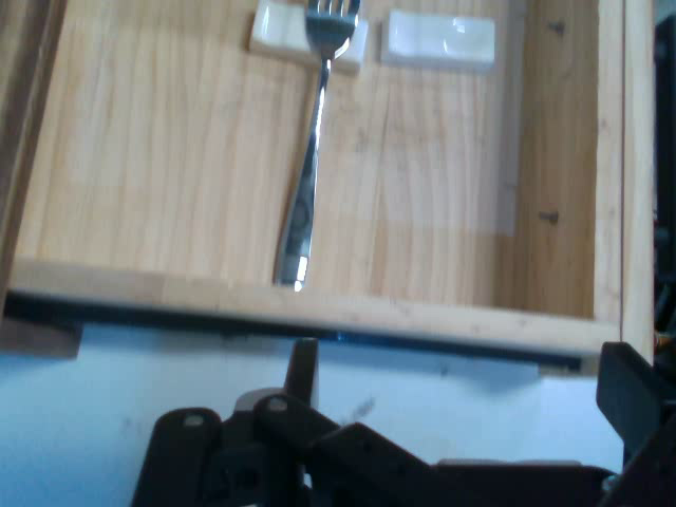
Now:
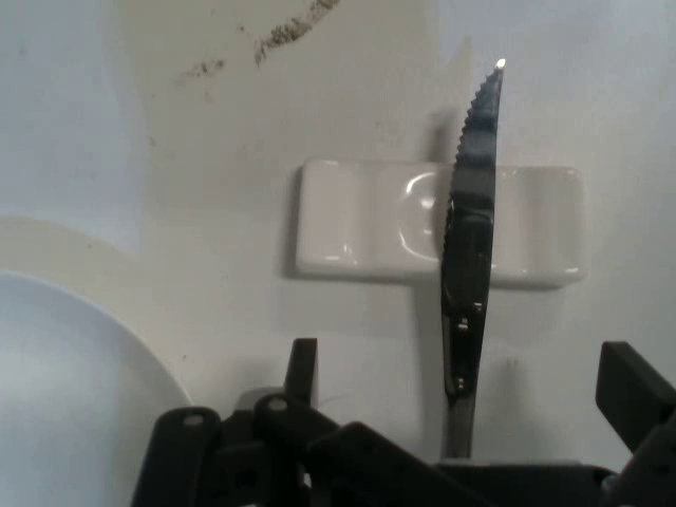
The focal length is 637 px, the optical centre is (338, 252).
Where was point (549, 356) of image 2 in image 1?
out of view
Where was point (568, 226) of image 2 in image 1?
out of view
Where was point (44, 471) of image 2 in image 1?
out of view
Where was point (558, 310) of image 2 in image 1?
out of view
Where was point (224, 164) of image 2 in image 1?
out of view
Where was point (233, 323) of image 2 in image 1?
out of view
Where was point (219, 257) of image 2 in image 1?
out of view
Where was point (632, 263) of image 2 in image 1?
out of view
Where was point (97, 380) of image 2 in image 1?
out of view
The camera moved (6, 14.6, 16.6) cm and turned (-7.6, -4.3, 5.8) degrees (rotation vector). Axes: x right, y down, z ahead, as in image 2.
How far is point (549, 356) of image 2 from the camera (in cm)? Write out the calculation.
In image 1: out of view, so can't triangulate
Estimated depth ~ 24.8 cm
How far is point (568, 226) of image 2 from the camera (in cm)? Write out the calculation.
In image 1: out of view, so can't triangulate
Estimated depth ~ 23.8 cm
